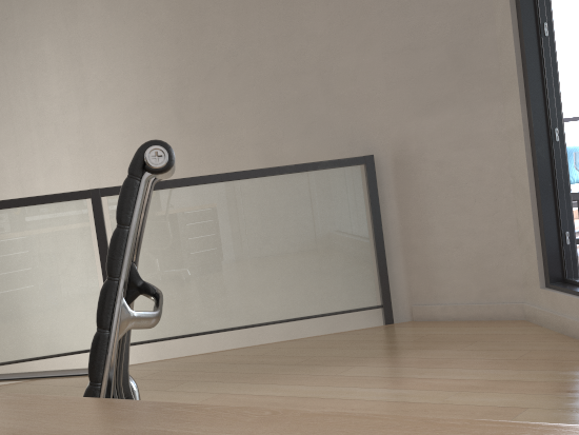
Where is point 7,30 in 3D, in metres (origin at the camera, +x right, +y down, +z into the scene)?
(-2.18, -1.45, 7.46)

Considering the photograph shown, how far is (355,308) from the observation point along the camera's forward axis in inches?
215

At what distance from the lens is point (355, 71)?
5.54m

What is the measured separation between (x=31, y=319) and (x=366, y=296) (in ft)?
6.22

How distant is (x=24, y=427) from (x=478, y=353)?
3.73m

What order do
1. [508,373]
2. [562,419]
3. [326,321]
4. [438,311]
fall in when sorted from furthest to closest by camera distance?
[326,321]
[438,311]
[508,373]
[562,419]

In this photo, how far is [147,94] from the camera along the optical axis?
21.7ft

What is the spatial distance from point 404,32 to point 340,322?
1813 millimetres

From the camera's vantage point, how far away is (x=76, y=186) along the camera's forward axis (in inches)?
283

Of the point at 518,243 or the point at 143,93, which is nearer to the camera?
the point at 518,243

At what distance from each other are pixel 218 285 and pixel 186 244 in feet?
0.97

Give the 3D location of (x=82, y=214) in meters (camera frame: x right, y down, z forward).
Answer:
(-1.14, -0.02, 5.26)

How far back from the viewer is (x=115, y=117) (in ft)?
22.4

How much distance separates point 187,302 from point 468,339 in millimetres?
1630

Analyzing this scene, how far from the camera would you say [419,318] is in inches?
214

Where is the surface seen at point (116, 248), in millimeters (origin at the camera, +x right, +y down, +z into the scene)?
(-187, 34, 1029)

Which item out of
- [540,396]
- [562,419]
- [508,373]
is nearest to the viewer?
[562,419]

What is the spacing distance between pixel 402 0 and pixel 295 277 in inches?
66.5

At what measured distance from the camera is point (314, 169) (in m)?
5.39

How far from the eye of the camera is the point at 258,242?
5382 millimetres

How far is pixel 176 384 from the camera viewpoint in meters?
4.57

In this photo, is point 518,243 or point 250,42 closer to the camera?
point 518,243

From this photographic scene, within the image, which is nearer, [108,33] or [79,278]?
[79,278]
